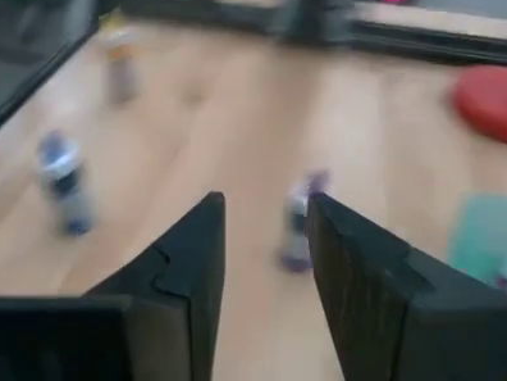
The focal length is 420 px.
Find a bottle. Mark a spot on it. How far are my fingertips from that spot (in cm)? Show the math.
Where the fingertips would meet: pixel (259, 220), depth: about 10.9 cm
Bottle: pixel (60, 168), depth: about 35.2 cm
Forward = object depth - fingertip depth = 35.2 - 10.9 = 24.3 cm
Right of the fingertips: about -14.5 cm
Down from the fingertips: about -0.3 cm
Straight-line distance = sqrt(forward^2 + right^2 + down^2) = sqrt(24.3^2 + (-14.5)^2 + (-0.3)^2) = 28.3 cm
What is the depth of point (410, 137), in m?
0.524
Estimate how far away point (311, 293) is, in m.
0.372
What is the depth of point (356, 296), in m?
0.074
